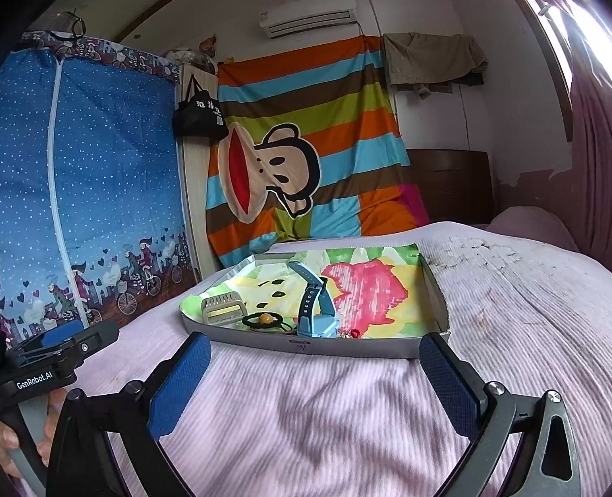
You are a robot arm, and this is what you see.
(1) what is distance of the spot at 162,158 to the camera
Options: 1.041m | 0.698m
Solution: 1.041m
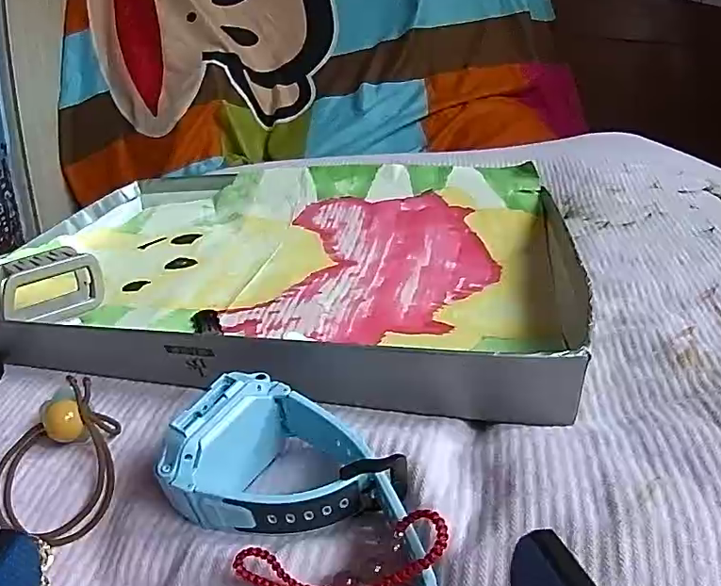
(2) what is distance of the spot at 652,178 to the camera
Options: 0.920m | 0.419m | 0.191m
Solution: 0.419m
